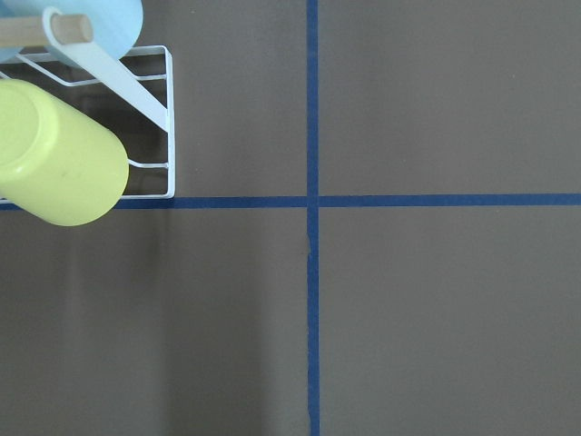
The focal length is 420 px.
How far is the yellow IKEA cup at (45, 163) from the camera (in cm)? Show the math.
Physical size ≈ 6.3 cm
Edges: (22, 206), (76, 110)
Size in the image = √((76 - 22)² + (206 - 110)²) = 110 px
Depth = focal length × physical size / size in the image = 420 × 6.3 / 110 = 24.1 cm
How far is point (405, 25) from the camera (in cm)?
36.7
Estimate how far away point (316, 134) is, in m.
0.365
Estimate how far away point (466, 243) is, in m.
0.356
